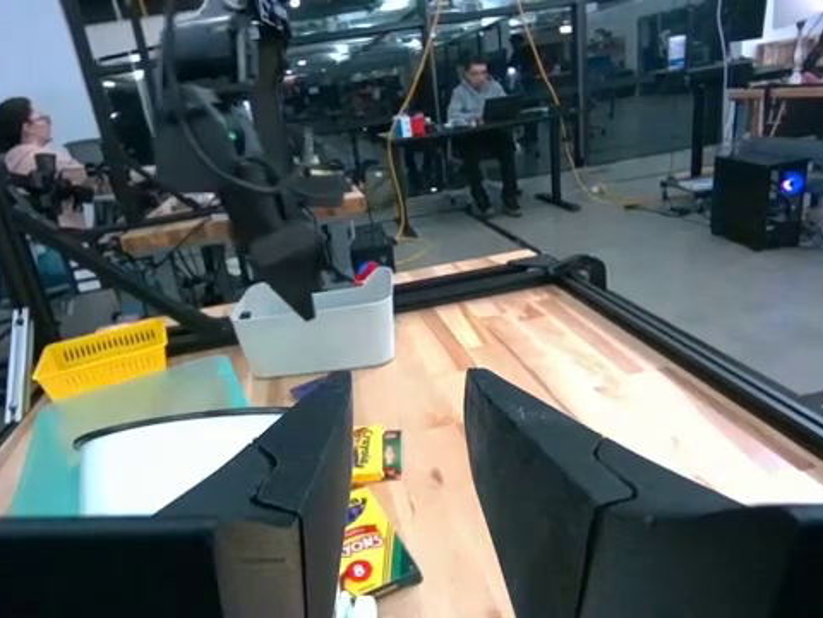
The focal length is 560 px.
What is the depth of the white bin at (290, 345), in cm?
65.6
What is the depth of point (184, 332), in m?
0.801
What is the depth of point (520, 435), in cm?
7.9
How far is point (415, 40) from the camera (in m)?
4.396
